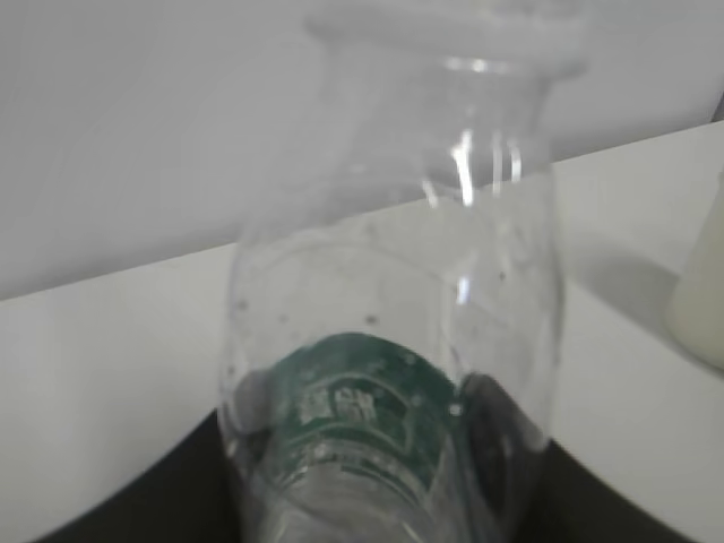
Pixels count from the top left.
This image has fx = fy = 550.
> Where along the depth axis is the point at x=568, y=77, counting from the camera? No need to be exact. Answer in a sentence.
The point at x=568, y=77 has a depth from the camera of 47 cm.
> Would you say the point at x=17, y=446 or the point at x=141, y=501 is farther from the camera? Answer in a sentence.
Between the point at x=17, y=446 and the point at x=141, y=501, the one lying at greater depth is the point at x=17, y=446.
> how far away is the point at x=36, y=506 from the camera in this shot
No need to be exact. Answer in a sentence.
The point at x=36, y=506 appears at a camera distance of 17 cm.
